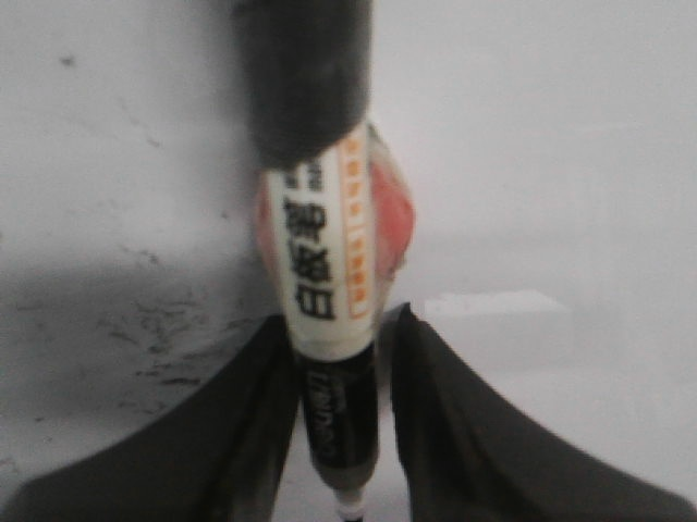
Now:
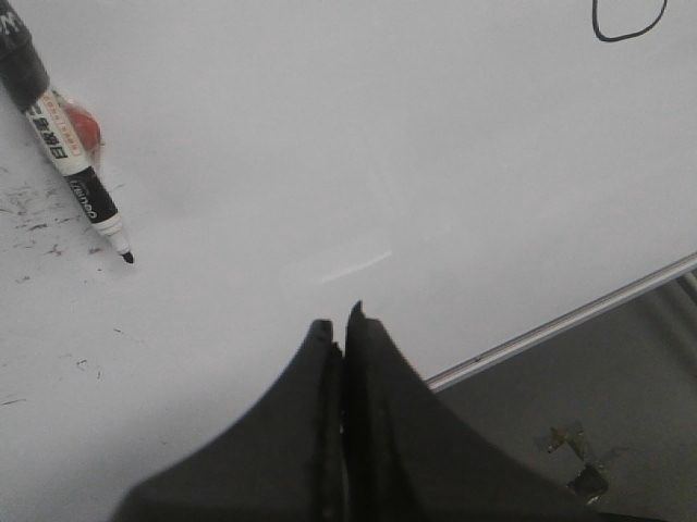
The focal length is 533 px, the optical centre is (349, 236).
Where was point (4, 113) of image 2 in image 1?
[198, 131]
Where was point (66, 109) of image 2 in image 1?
[378, 182]
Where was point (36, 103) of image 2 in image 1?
[319, 159]
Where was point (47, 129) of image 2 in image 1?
[314, 240]
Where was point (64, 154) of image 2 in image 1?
[330, 313]
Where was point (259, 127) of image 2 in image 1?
out of view
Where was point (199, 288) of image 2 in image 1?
out of view
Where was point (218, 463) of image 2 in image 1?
on the gripper
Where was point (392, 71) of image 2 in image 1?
out of view
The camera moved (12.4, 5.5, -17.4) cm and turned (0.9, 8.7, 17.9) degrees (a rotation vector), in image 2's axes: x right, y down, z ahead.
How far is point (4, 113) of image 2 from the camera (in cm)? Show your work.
Match in image 1: (198, 131)
Lens distortion: small
With the camera's turn undone = (198, 131) rotated by (-0.9, -8.7, -17.9) degrees = (82, 201)
Disparity in y = 201 - 113 = 88 px
Pixels from centre = 201 - 236 = -35 px
Depth = (focal length * move down - pixels from centre * move ahead) / disparity = (533 * 5.5 - (-35) * (-17.4)) / 88 = (2931.5 - 609) / 88 = 2322.5 / 88 = 26.4 cm
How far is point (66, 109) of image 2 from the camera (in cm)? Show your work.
Match in image 1: (378, 182)
Lens distortion: small
With the camera's turn undone = (378, 182) rotated by (-0.9, -8.7, -17.9) degrees = (281, 196)
Disparity in x = 281 - 66 = 215 px
Pixels from centre = 281 - 349 = -68 px
Depth = (focal length * move right - pixels from centre * move ahead) / disparity = (533 * 12.4 - (-68) * (-17.4)) / 215 = (6609.2 - 1183.2) / 215 = 5426 / 215 = 25.2 cm
